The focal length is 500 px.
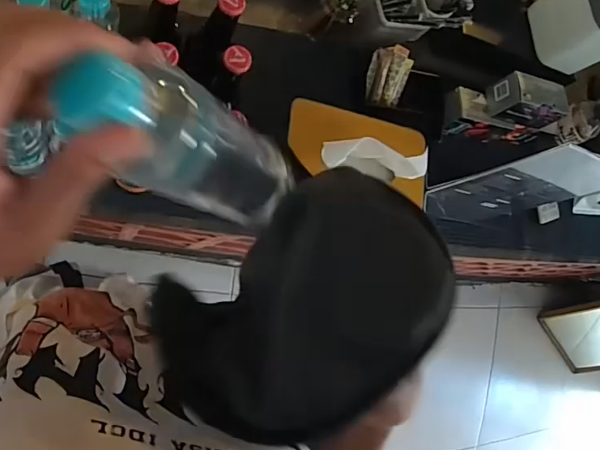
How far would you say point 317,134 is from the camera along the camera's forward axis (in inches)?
23.93

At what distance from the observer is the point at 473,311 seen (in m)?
1.997

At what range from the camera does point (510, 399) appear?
6.623 feet

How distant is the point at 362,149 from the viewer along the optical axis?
0.582 meters

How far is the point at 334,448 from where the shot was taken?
37.5 cm

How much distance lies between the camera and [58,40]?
14.7 cm

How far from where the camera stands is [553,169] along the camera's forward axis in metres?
0.848

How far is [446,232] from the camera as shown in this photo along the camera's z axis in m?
0.819

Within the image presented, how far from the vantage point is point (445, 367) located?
1931 mm
